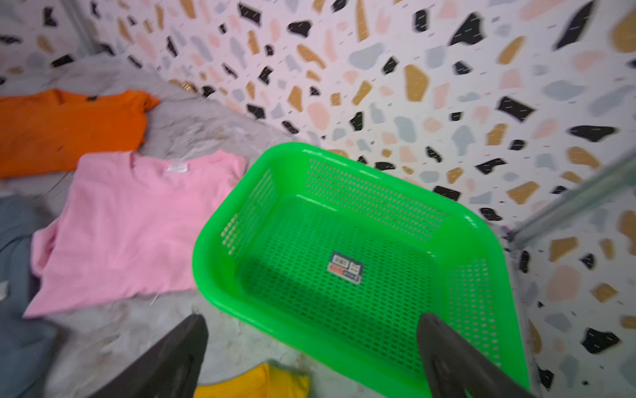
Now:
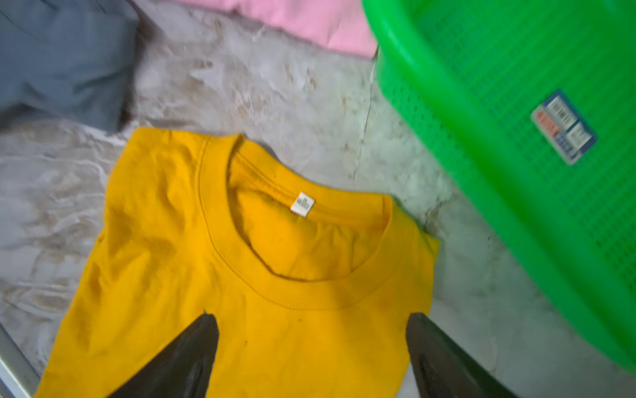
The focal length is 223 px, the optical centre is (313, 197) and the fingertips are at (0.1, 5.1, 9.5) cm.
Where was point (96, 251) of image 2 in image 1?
out of view
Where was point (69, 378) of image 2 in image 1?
out of view
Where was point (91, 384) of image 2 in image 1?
out of view
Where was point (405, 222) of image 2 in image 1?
[281, 376]
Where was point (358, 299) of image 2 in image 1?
out of view
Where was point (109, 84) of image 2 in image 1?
out of view
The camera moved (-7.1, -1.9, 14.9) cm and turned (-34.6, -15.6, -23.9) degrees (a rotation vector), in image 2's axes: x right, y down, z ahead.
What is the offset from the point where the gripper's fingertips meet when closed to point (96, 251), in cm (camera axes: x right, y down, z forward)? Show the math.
In image 1: out of view, so can't triangulate
Depth by eye ≈ 17.3 cm
Right of the camera ≈ -16.9 cm
Down from the camera ≈ 3.9 cm
From the fingertips = (right, down, depth) − fingertips = (-16.9, 3.9, 17.3) − (0.1, 5.1, 9.5) = (-17.0, -1.2, 7.8) cm
Between the fingers? no
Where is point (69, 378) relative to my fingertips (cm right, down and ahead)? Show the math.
In image 1: out of view, so can't triangulate
Depth by eye ≈ 17.4 cm
Right of the camera ≈ -19.1 cm
Down from the camera ≈ 13.2 cm
From the fingertips = (right, down, depth) − fingertips = (-19.1, 13.2, 17.4) − (0.1, 5.1, 9.5) = (-19.2, 8.1, 7.9) cm
Between the fingers? no
